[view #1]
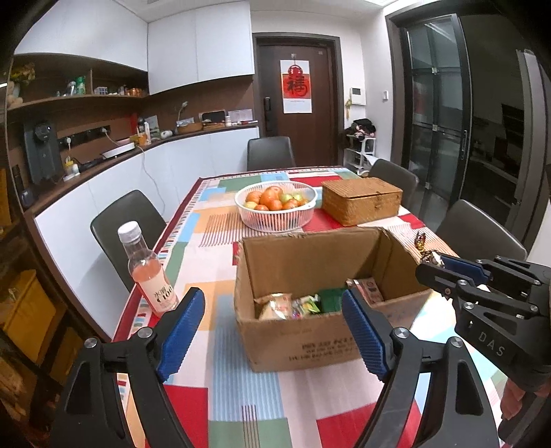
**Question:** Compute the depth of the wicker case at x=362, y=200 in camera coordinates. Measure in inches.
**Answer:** Somewhere near 22.7 inches.

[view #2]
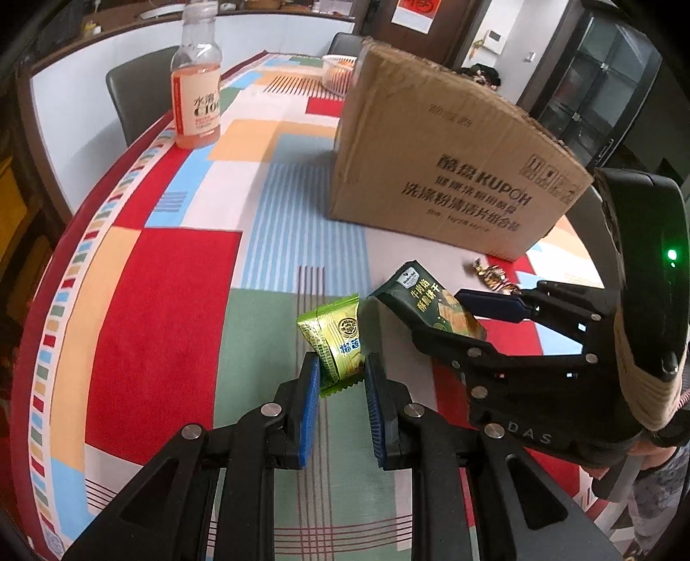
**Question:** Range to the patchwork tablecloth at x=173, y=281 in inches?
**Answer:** 6.7 inches, roughly.

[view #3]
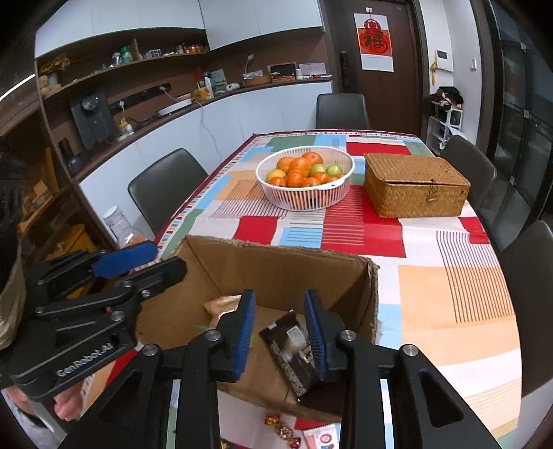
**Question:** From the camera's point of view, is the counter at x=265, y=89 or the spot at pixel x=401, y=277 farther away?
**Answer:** Probably the counter at x=265, y=89.

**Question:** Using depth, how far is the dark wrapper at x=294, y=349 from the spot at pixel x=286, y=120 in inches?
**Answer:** It comes to 74.4 inches.

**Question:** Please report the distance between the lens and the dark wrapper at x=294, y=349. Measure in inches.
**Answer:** Approximately 9.9 inches.

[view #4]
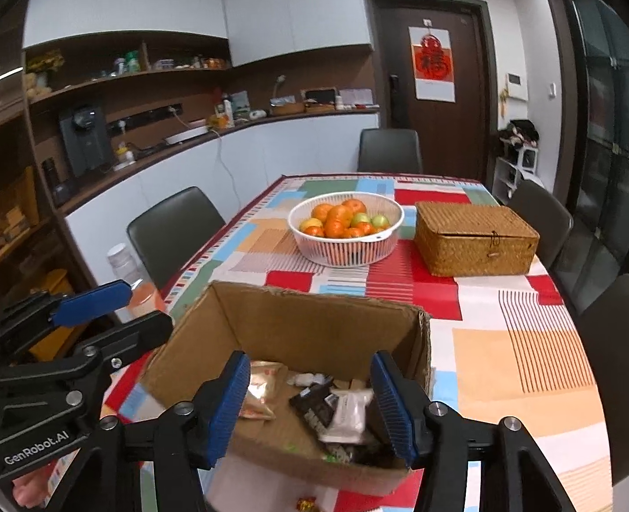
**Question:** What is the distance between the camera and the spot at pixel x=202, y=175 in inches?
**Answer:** I'd estimate 53.5 inches.

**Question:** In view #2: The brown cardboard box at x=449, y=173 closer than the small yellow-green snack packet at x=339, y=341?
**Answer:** Nope

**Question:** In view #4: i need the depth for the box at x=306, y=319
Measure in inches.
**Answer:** Roughly 10.8 inches from the viewpoint.

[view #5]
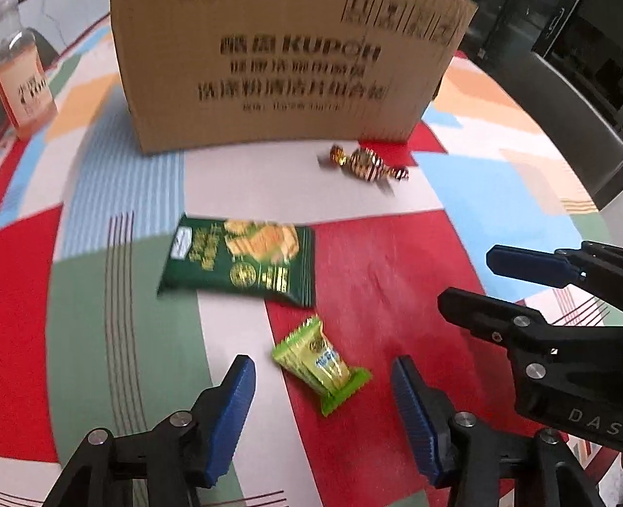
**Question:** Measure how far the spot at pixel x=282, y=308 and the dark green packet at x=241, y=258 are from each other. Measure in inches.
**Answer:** Somewhere around 1.4 inches.

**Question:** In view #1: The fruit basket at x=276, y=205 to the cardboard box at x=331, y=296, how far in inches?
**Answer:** My estimate is 12.5 inches.

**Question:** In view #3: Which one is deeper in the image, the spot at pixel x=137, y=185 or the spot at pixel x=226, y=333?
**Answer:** The spot at pixel x=137, y=185 is the more distant one.

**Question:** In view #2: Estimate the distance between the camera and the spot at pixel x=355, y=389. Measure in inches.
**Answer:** The spot at pixel x=355, y=389 sits about 6.5 inches away.

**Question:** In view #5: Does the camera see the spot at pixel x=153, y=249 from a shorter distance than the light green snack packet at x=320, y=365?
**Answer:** Nope

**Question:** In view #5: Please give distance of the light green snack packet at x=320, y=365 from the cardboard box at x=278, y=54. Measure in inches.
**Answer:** It's about 7.3 inches.

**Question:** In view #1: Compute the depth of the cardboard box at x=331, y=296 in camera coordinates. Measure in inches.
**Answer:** Looks like 14.0 inches.

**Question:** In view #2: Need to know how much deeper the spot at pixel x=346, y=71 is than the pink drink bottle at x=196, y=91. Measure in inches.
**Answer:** I'd say 7.7 inches.

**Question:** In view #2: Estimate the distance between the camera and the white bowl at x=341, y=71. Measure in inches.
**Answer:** Estimated at 15.7 inches.

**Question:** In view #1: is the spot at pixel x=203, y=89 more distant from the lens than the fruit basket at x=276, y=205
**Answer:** Yep

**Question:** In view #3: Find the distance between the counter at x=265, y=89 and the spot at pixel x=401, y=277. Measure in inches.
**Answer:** They're about 73.1 inches apart.

